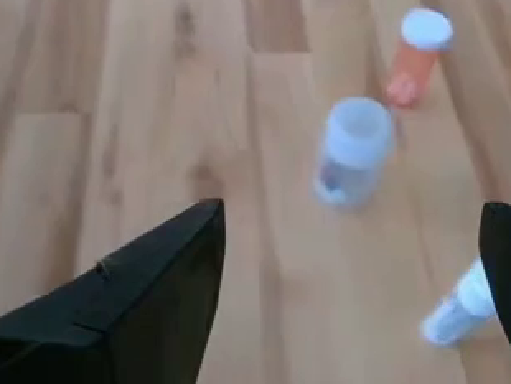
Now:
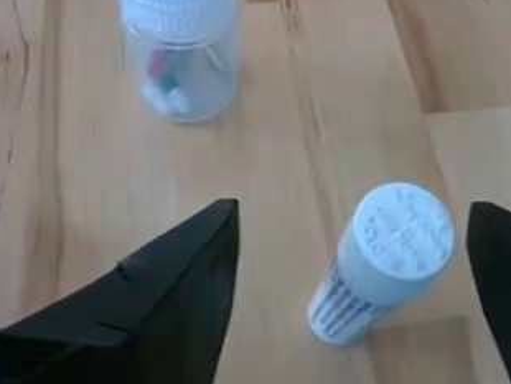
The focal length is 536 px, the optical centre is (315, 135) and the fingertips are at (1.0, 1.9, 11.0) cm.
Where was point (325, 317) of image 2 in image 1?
[439, 329]
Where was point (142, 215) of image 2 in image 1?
[322, 269]
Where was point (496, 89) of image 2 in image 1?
out of view
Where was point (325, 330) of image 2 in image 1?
[435, 338]
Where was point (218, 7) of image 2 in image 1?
[381, 150]
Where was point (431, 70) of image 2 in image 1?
[492, 179]
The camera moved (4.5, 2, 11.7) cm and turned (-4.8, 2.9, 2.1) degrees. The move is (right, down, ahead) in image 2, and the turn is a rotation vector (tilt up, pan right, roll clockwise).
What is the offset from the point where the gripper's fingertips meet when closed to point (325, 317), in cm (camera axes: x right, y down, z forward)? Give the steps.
Same point in image 1: (439, 329)
Lens distortion: small
Without the rotation = (439, 329) rotated by (4.8, -2.9, -2.1) degrees = (414, 274)
Disparity in x = 414 - 325 = 89 px
Pixels from centre = 414 - 315 = 99 px
Depth = (focal length * move right - pixels from centre * move ahead) / disparity = (536 * 4.5 - 99 * 11.7) / 89 = (2412 - 1158.3) / 89 = 1253.7 / 89 = 14.1 cm
Right of the camera = (x - centre x) * depth / focal length = (325 - 315) * 14.1 / 536 = 0.3 cm
Down from the camera = (y - centre y) * depth / focal length = (317 - 135) * 14.1 / 536 = 4.8 cm
From the fingertips = (right, down, depth) - fingertips = (0.3, 4.8, 14.1) - (1.0, 1.9, 11.0) = (-0.7, 2.9, 3.1) cm
Would closing now pinch that exact spot? no
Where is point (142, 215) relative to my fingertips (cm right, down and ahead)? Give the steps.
Same point in image 1: (322, 269)
Lens distortion: small
Without the rotation = (322, 269) rotated by (4.8, -2.9, -2.1) degrees = (299, 222)
Disparity in x = 299 - 142 = 157 px
Pixels from centre = 299 - 315 = -16 px
Depth = (focal length * move right - pixels from centre * move ahead) / disparity = (536 * 4.5 - (-16) * 11.7) / 157 = (2412 - (-187.2)) / 157 = 2599.2 / 157 = 16.6 cm
Right of the camera = (x - centre x) * depth / focal length = (142 - 315) * 16.6 / 536 = -5.4 cm
Down from the camera = (y - centre y) * depth / focal length = (215 - 135) * 16.6 / 536 = 2.5 cm
From the fingertips = (right, down, depth) - fingertips = (-5.4, 2.5, 16.6) - (1.0, 1.9, 11.0) = (-6.4, 0.6, 5.6) cm
Would closing now pinch that exact spot? no
